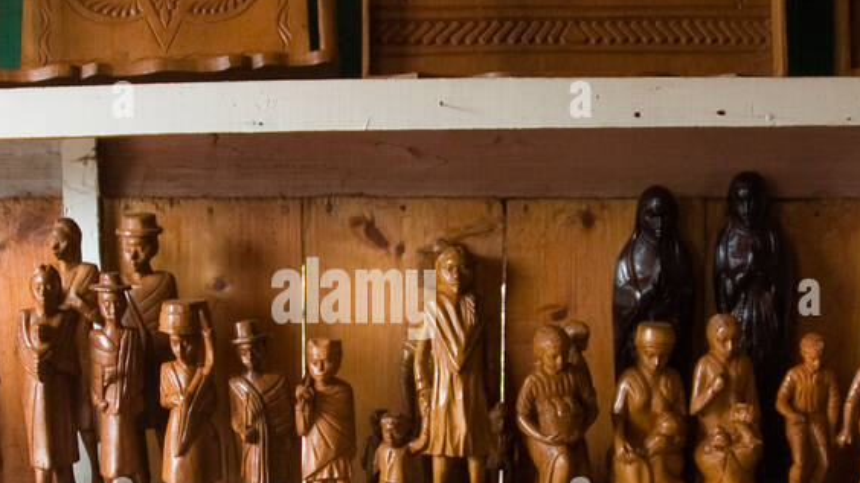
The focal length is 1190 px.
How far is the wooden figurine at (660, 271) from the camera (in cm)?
156.7
